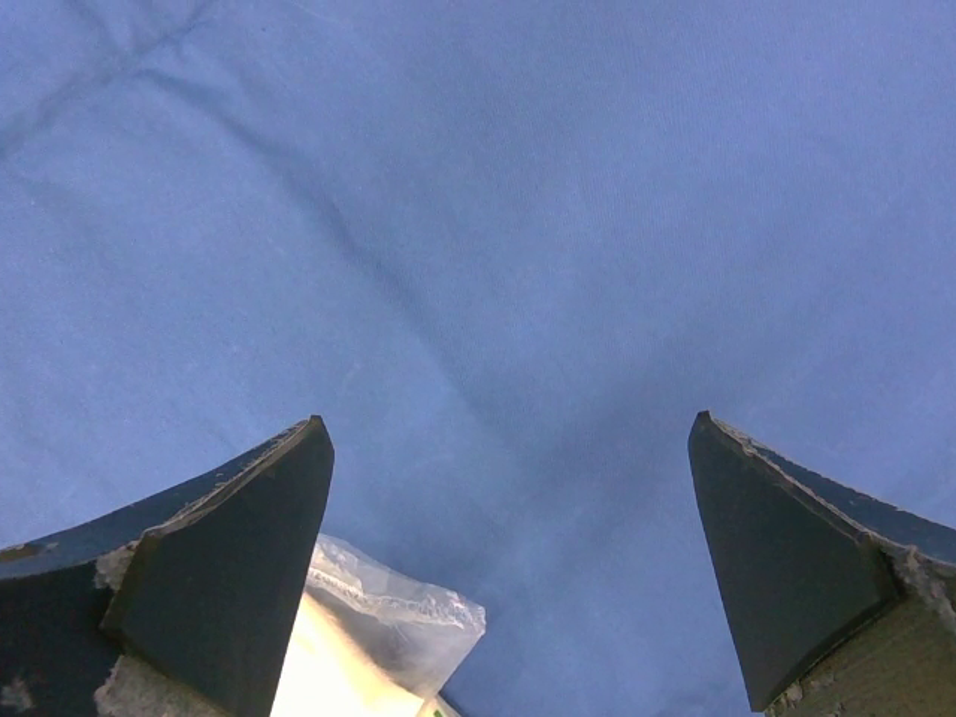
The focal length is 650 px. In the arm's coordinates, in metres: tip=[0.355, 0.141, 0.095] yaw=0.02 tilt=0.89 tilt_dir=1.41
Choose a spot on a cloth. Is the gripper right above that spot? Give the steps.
Cloth: at (502, 230)
Going straight down, the gripper lands at: (462, 404)
Error right in the image ≈ 0.014 m
Error up in the image ≈ 0.062 m
Image right, in the arm's axes = (cos(yaw), sin(yaw)) = (cos(0.02), sin(0.02)) = (1.000, 0.020)
Image up, in the arm's axes = (-sin(yaw), cos(yaw)) = (-0.020, 1.000)
Move = error right × image right + error up × image up = 0.014 × (1.000, 0.020) + 0.062 × (-0.020, 1.000) = (0.013, 0.062) m
Goal = tip + move = (0.355, 0.141) + (0.013, 0.062) = (0.368, 0.203) m
Distance to move = √(0.013² + 0.062²) = 0.063 m
Lined up (within 0.02 m)? 0.063 ≥ 0.02, so no
